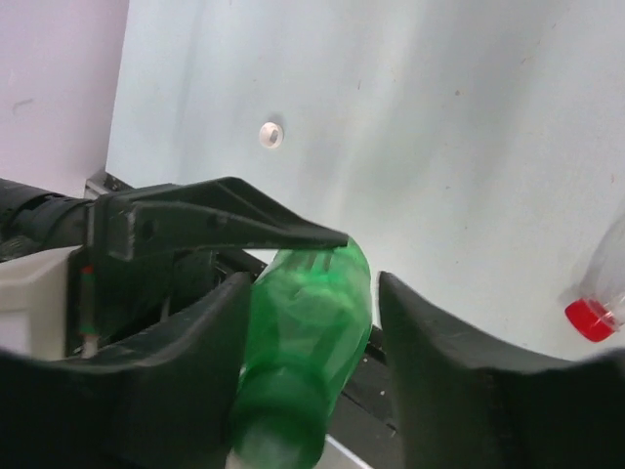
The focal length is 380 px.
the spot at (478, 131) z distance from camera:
34.4 centimetres
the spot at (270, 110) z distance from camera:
47.7 centimetres
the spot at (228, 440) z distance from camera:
10.3 centimetres
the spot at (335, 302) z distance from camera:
14.7 centimetres
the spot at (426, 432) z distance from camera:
7.6 centimetres
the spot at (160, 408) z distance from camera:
6.1 centimetres
